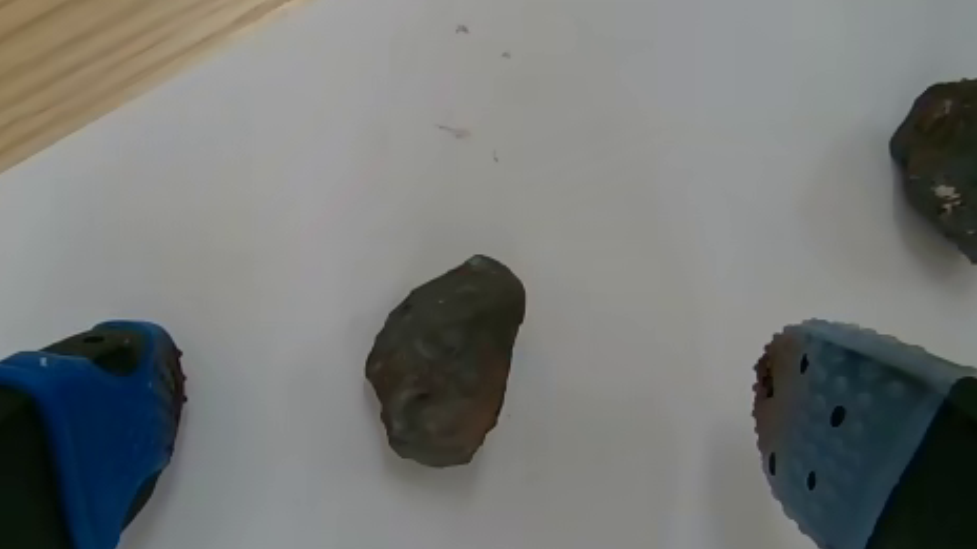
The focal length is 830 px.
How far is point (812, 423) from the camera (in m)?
0.099
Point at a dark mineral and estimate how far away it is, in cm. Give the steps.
Pixel: (442, 364)
Endpoints: (415, 460), (463, 264)
Span in the image = √((463 − 415)² + (460 − 264)²) = 202 px
Real span ≈ 2.8 cm
Depth = focal length × real span / span in the image = 830 × 2.8 / 202 = 11.5 cm
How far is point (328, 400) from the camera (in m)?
0.122
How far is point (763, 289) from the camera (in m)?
0.136
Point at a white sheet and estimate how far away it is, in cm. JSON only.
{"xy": [622, 110], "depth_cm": 13.8}
